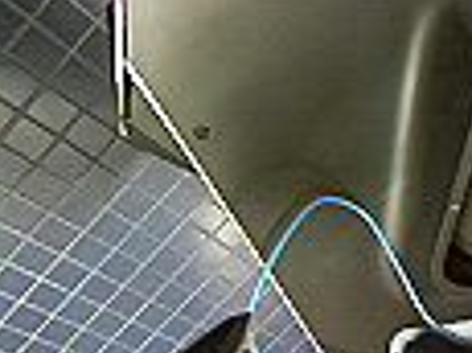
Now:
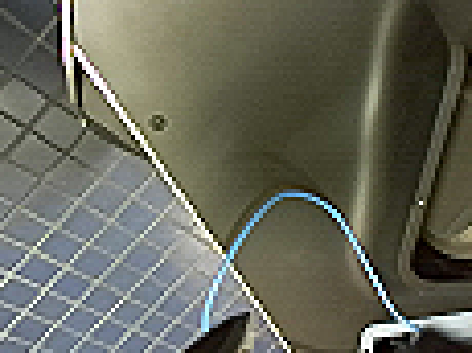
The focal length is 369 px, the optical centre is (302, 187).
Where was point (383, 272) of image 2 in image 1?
[416, 277]
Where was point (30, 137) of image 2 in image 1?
[62, 145]
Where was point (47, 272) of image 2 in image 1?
[75, 277]
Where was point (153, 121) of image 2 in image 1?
[197, 132]
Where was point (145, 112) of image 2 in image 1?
[189, 123]
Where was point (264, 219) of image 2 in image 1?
[301, 226]
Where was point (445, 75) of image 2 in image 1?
out of view
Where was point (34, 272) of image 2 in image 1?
[64, 277]
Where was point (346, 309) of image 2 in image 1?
[377, 314]
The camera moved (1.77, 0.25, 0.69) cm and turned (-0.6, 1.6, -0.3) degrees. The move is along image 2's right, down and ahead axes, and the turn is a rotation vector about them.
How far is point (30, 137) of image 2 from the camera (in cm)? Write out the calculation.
In image 1: (62, 145)
Lens distortion: small
Corrected for the turn = (62, 145) rotated by (0.6, -1.6, 0.3) degrees = (47, 139)
Disparity in x = 47 − 30 = 17 px
Pixels from centre = 47 − 302 = -255 px
Depth = (focal length × move right − pixels from centre × move ahead) / disparity = (369 × 1.77 − (-255) × 0.69) / 17 = (653.13 − (-175.95)) / 17 = 829.08 / 17 = 48.8 cm
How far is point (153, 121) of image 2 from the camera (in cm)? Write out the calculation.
In image 1: (197, 132)
Lens distortion: small
Corrected for the turn = (197, 132) rotated by (0.6, -1.6, 0.3) degrees = (186, 127)
Disparity in x = 186 − 153 = 33 px
Pixels from centre = 186 − 302 = -116 px
Depth = (focal length × move right − pixels from centre × move ahead) / disparity = (369 × 1.77 − (-116) × 0.69) / 33 = (653.13 − (-80.04)) / 33 = 733.17 / 33 = 22.2 cm
